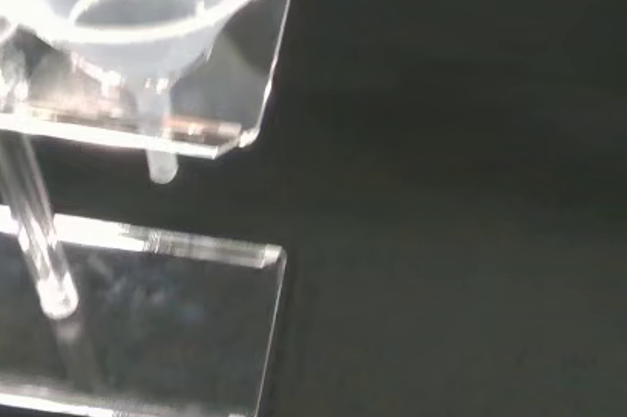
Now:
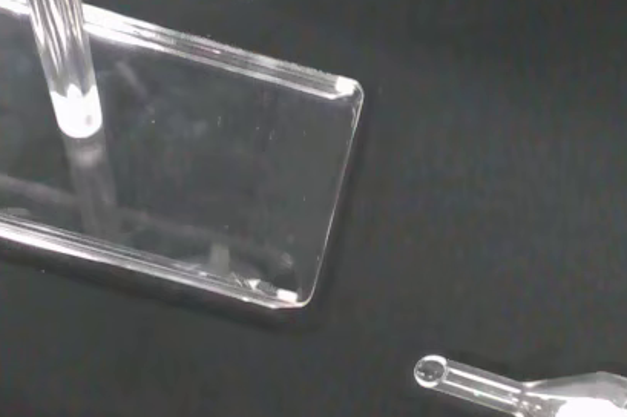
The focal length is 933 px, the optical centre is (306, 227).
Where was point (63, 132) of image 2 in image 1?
[47, 314]
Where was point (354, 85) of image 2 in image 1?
[279, 250]
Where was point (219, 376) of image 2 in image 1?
out of view
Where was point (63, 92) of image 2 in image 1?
[44, 281]
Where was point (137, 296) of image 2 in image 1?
out of view
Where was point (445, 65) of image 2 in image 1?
[350, 227]
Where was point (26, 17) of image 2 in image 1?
[15, 231]
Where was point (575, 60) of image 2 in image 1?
[454, 211]
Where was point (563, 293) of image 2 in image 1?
[463, 395]
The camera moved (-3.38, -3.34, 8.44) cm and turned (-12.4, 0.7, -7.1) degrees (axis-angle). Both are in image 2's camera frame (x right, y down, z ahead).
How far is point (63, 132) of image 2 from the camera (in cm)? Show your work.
Match in image 1: (47, 314)
Lens distortion: small
Without the rotation = (47, 314) rotated by (12.4, -0.7, 7.1) degrees = (37, 78)
Parallax in y = 78 − 132 = -54 px
Pixels from centre = 78 − 227 = -149 px
Depth = (focal length × move down − pixels from centre × move ahead) ÷ parallax = (933 × (-3.34) − (-149) × 8.44) ÷ (-54) = (-3116.22 − (-1257.56)) ÷ (-54) = -1858.66 ÷ (-54) = 34.4 cm
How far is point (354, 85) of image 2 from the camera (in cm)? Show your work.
Match in image 1: (279, 250)
Lens distortion: small
Without the rotation = (279, 250) rotated by (12.4, -0.7, 7.1) degrees = (277, 42)
Parallax in x = 277 − 354 = -77 px
Pixels from centre = 277 − 306 = -29 px
Depth = (focal length × move right − pixels from centre × move ahead) ÷ parallax = (933 × (-3.38) − (-29) × 8.44) ÷ (-77) = (-3153.54 − (-244.76)) ÷ (-77) = -2908.78 ÷ (-77) = 37.8 cm
